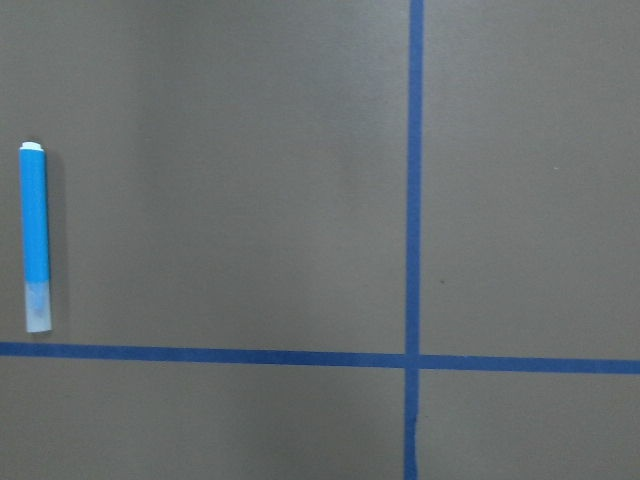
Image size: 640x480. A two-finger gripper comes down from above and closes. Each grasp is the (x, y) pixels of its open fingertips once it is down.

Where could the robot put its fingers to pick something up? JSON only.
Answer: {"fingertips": [[14, 214], [63, 214]]}

